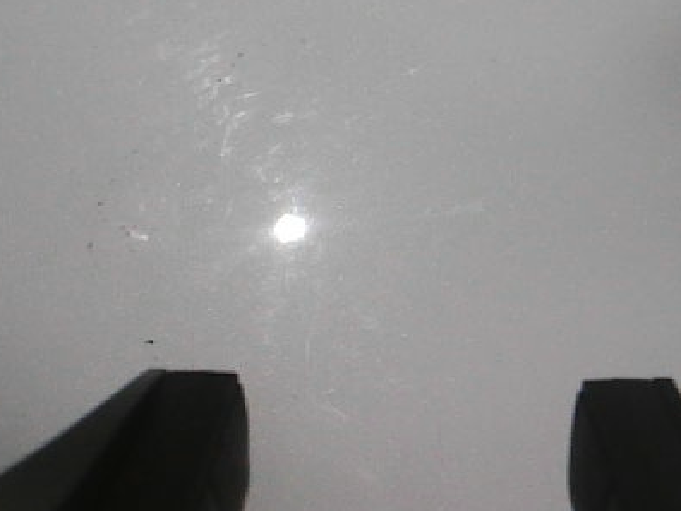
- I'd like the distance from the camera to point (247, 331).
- Approximately 34.3 cm
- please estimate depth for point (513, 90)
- Approximately 39.4 cm
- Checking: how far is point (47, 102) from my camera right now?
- Approximately 40.3 cm
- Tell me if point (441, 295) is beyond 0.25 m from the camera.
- Yes
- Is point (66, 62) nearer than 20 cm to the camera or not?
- No
